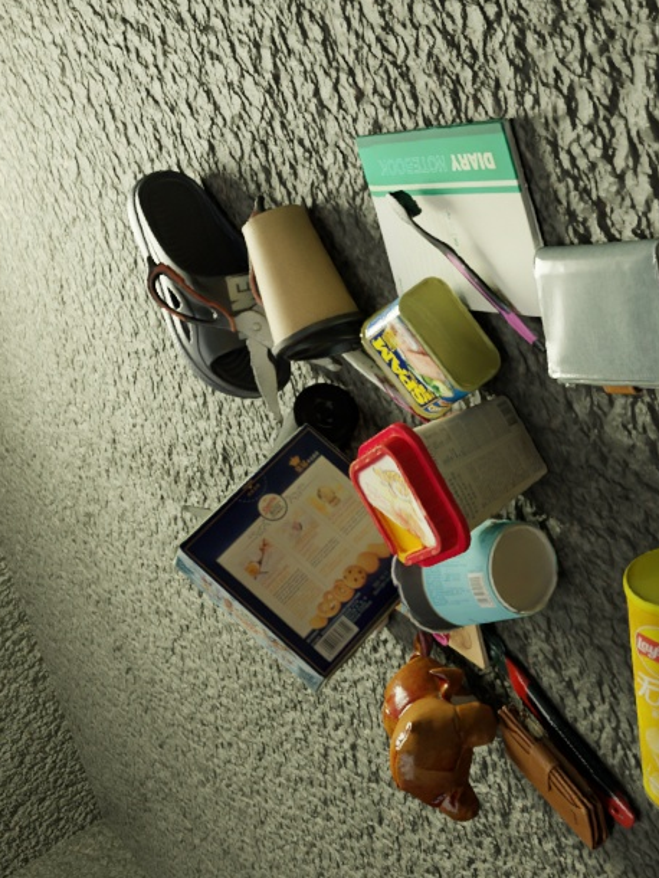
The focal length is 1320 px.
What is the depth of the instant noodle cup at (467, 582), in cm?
115.0
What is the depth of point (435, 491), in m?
1.03
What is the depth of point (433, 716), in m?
1.26
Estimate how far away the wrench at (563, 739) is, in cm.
125.1
